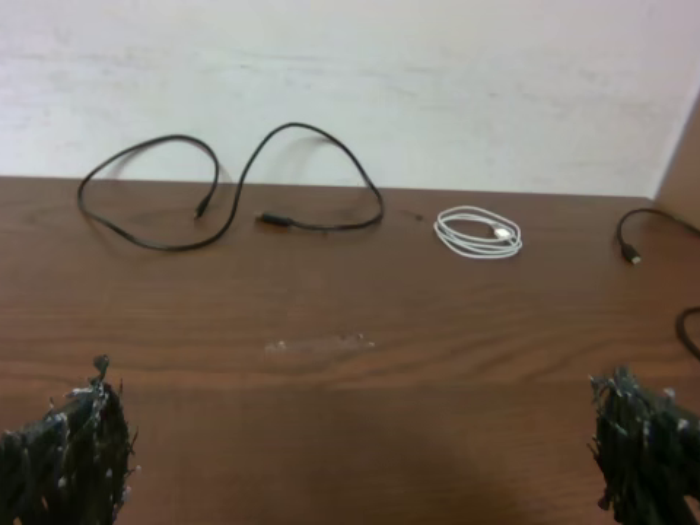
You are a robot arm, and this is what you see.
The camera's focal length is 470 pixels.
1. Which one is closer to the lens, the surface at (13, 69) or the surface at (473, 181), in this image?
the surface at (13, 69)
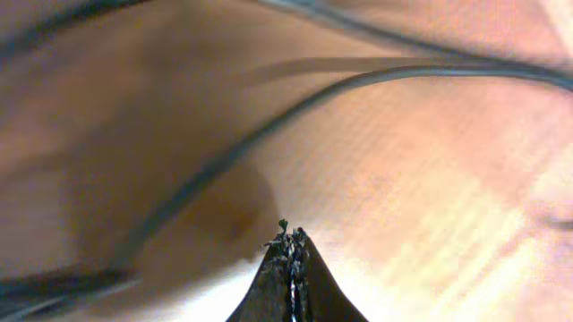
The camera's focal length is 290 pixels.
2. Which one is closer to the lens, the surface at (216, 270) or the surface at (434, 70), in this image?
the surface at (216, 270)
